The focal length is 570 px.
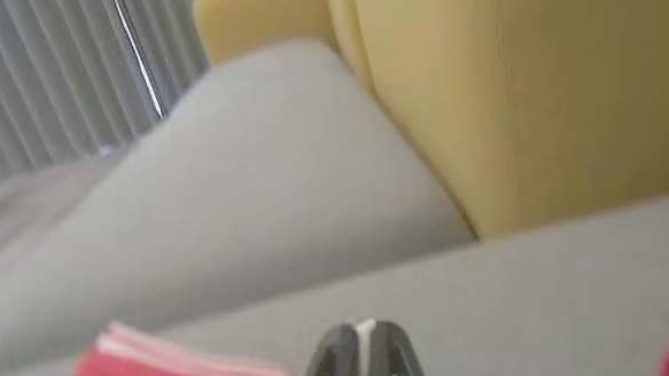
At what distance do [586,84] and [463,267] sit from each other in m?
0.206

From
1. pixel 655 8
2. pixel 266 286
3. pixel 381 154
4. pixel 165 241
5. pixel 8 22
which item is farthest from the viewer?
pixel 8 22

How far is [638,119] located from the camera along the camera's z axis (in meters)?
0.472

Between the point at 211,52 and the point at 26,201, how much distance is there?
1.218 meters

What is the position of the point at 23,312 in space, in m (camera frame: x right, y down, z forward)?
(-0.327, 0.130, 0.592)

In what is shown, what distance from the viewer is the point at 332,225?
0.579 m

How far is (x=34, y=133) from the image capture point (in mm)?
3732

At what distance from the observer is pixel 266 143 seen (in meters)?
0.867

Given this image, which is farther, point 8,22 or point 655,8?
point 8,22

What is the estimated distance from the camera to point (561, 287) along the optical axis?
300 mm

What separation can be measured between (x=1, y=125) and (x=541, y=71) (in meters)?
3.941

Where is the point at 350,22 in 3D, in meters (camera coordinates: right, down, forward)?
(0.046, -0.441, 1.648)

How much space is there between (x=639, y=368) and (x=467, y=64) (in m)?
0.348

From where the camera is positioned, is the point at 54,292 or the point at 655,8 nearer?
the point at 655,8

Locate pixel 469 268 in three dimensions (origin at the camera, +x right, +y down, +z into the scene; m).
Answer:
(0.087, 0.051, 0.356)

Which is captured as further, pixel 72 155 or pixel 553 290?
pixel 72 155

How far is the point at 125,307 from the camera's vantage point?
0.564 metres

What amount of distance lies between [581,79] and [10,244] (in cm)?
230.1

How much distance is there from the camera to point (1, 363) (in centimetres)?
56.2

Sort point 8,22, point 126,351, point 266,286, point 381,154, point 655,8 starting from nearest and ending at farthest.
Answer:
1. point 126,351
2. point 655,8
3. point 266,286
4. point 381,154
5. point 8,22

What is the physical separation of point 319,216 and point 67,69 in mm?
3510

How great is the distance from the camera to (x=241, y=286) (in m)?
0.558

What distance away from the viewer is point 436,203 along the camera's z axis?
0.605 m
